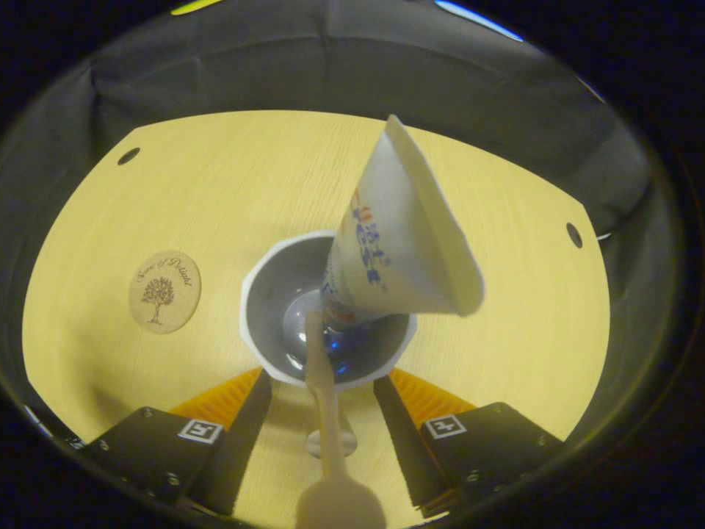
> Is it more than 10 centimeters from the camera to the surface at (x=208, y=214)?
Yes
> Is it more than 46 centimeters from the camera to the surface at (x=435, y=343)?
No
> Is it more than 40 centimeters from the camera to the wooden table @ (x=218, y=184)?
No
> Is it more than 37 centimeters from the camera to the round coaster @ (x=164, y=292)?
No
